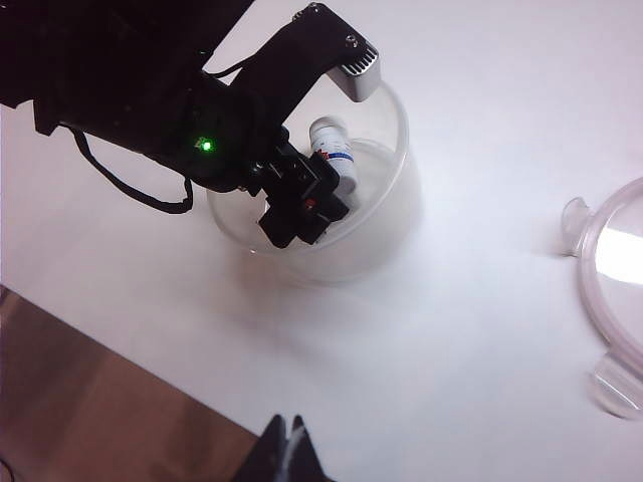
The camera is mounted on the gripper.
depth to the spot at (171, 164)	24.2 cm.
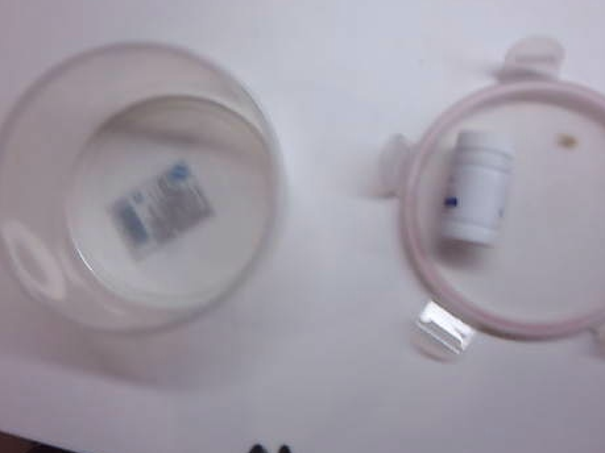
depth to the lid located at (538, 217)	35.7 cm.
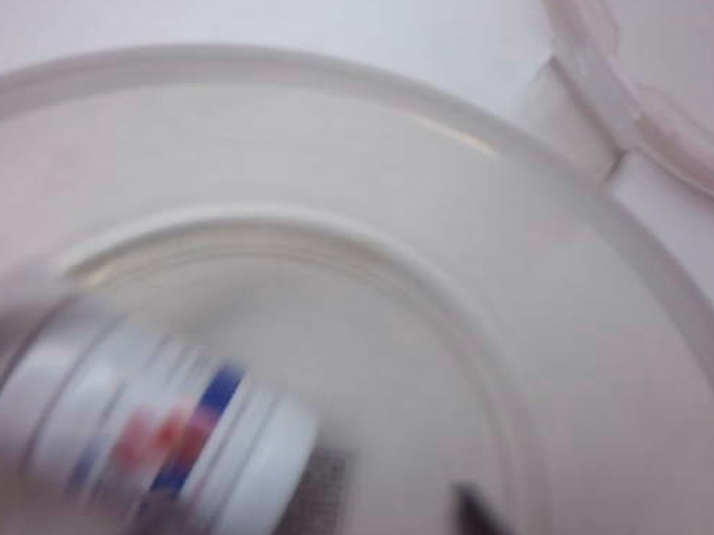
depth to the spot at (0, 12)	14.9 cm.
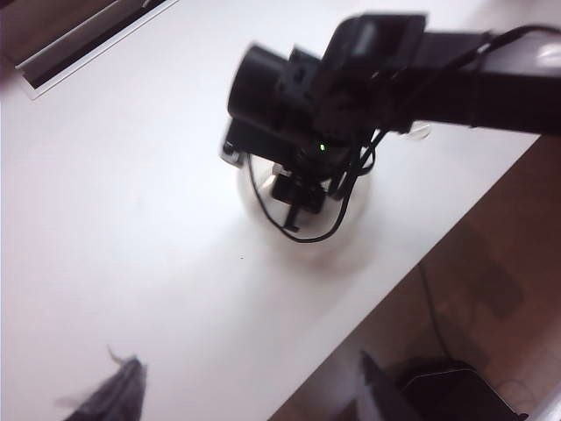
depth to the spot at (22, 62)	61.0 cm.
